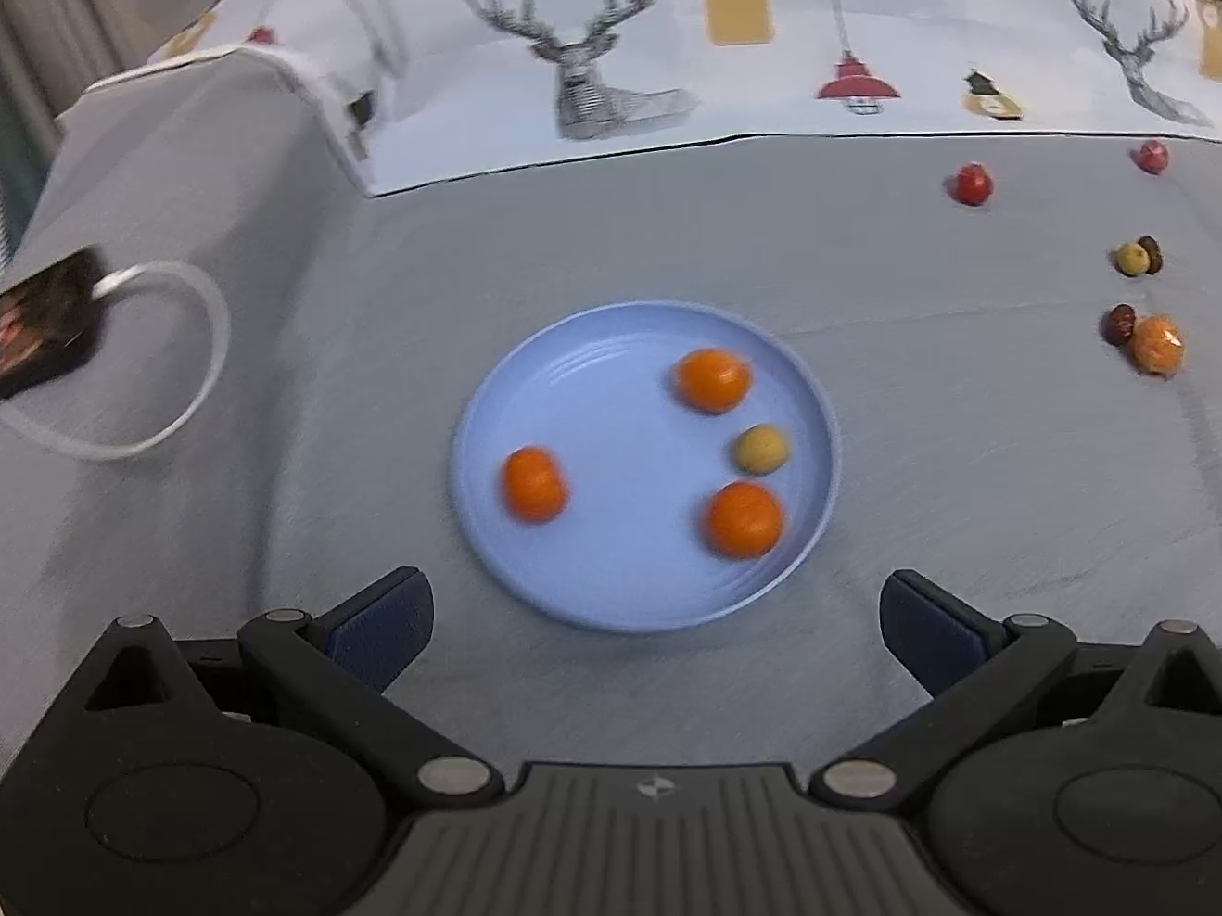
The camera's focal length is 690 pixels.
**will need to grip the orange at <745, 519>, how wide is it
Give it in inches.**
1.5

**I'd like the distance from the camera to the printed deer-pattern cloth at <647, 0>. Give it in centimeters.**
54.7

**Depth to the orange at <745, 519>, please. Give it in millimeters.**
318

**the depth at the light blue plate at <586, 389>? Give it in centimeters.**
38.9

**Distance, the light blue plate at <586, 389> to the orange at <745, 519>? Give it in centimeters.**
12.5

